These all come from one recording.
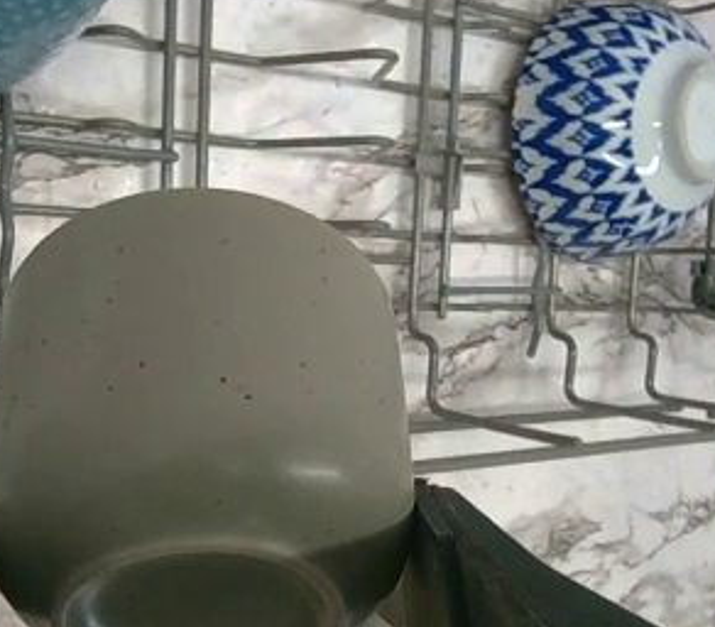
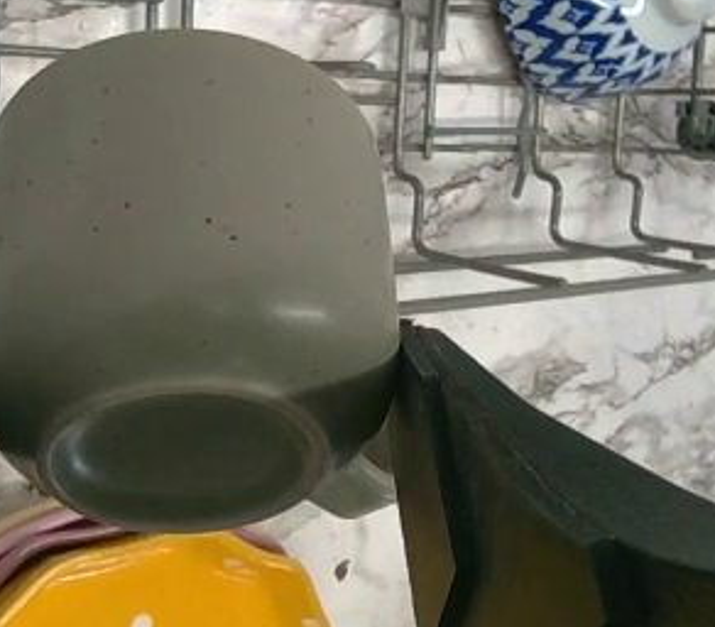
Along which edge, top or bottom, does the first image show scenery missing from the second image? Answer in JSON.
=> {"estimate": "top"}
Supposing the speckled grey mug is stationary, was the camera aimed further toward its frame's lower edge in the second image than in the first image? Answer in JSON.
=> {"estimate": "yes"}
